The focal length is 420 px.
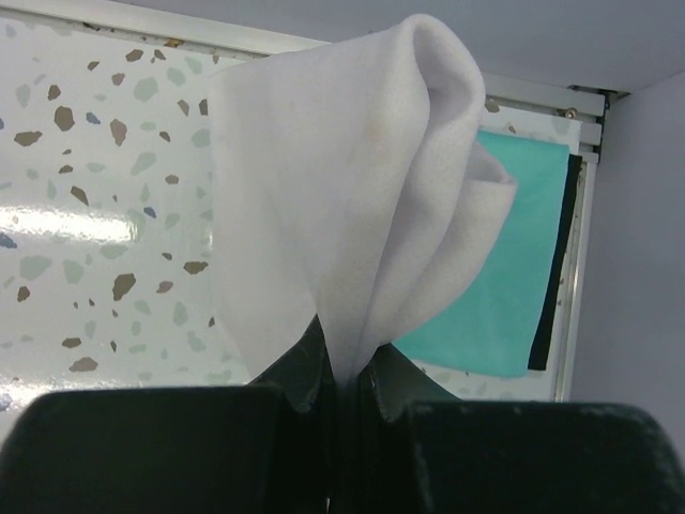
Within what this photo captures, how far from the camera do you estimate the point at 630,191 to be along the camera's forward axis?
1.339 ft

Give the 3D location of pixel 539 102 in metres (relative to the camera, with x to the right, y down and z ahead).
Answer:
(0.185, -0.158, 0.409)

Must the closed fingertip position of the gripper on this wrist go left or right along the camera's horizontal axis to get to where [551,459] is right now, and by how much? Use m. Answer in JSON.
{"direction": "right", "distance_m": 0.016}

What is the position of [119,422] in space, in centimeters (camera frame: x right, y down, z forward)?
(-1.8, 1.2, 3.2)

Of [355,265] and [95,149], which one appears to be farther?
[95,149]

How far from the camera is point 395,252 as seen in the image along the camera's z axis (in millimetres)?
102

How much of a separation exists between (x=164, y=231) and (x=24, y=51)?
0.170m

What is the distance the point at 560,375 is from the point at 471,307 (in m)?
0.160

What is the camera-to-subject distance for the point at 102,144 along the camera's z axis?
1.087 ft

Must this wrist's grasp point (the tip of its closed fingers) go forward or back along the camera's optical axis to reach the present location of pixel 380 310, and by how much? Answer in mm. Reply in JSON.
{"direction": "back", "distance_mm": 47}

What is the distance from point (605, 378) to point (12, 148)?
1.837 ft

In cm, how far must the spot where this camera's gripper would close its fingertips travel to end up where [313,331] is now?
3.7

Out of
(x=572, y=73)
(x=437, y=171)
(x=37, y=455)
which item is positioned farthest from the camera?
(x=572, y=73)

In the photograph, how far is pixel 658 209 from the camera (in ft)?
1.242

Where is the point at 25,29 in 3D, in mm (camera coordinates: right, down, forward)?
(-249, -179, 319)

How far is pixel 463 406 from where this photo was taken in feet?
0.109

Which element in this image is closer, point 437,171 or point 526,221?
point 437,171

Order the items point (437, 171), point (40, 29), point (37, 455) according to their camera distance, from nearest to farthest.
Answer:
1. point (37, 455)
2. point (437, 171)
3. point (40, 29)

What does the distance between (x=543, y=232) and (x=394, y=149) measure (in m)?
0.305

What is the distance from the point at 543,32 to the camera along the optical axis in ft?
1.084

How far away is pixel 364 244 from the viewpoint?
97mm

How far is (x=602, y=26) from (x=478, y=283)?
0.709 ft

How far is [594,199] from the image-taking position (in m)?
0.444

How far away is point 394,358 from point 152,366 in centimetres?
31.2

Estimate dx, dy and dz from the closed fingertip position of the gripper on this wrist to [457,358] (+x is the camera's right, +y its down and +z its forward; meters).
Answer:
(0.091, 0.061, 0.203)

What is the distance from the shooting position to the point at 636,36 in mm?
325

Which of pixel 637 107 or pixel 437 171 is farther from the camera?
pixel 637 107
